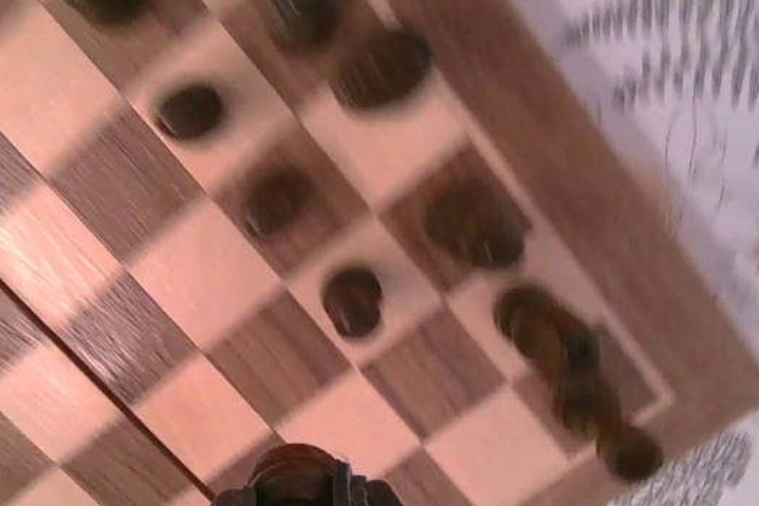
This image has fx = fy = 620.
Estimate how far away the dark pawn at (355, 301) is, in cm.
14.7
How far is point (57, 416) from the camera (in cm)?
17.8
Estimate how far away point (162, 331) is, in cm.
17.0
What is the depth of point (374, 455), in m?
0.179
